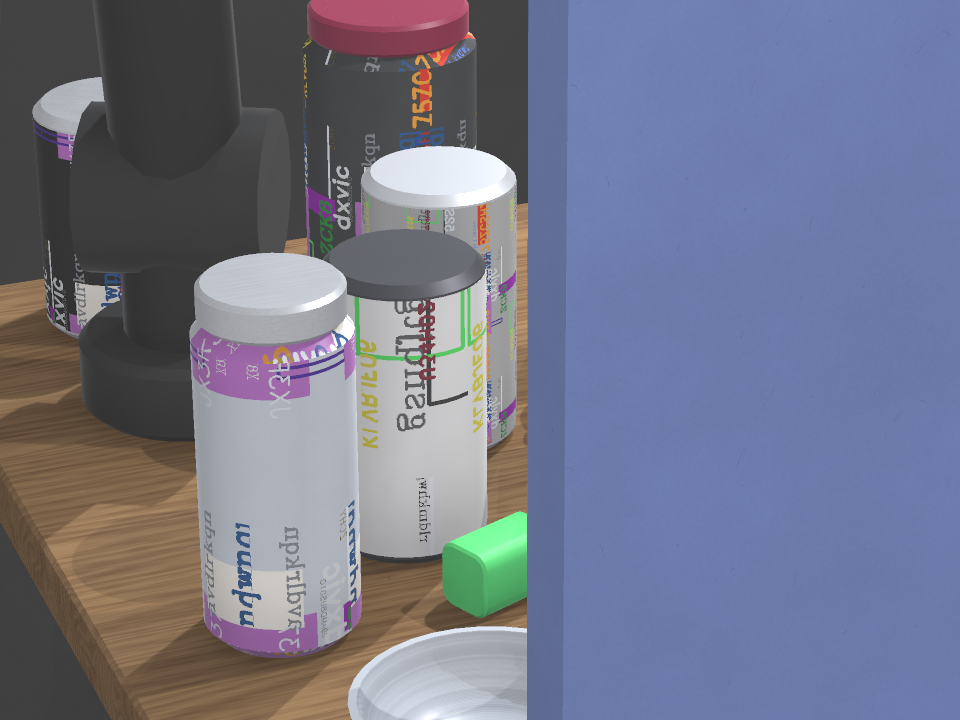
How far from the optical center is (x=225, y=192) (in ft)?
4.111

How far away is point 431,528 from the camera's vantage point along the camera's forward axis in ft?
3.878

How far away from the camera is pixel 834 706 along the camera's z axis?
0.676m

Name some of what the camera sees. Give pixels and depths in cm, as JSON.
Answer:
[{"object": "jar", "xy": [276, 453], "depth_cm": 108.1}, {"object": "plug", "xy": [487, 566], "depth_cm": 113.8}]

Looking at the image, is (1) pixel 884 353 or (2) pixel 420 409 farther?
(2) pixel 420 409

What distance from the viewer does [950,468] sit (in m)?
0.662

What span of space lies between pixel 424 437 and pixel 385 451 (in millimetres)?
17

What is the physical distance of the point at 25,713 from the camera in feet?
5.946

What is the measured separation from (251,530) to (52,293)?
33.2 cm

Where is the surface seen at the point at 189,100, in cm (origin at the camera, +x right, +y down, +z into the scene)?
(-12.2, -10.9, 123.6)

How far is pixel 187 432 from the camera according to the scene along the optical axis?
128.7 centimetres

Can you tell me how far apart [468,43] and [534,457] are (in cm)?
76.2

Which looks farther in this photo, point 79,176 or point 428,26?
point 428,26

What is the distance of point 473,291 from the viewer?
1.154 metres

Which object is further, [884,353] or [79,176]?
[79,176]

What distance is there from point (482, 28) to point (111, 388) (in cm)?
53.0

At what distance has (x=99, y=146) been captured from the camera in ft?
4.143

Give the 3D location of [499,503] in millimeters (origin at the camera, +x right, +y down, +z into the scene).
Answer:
(8, 60, 1239)
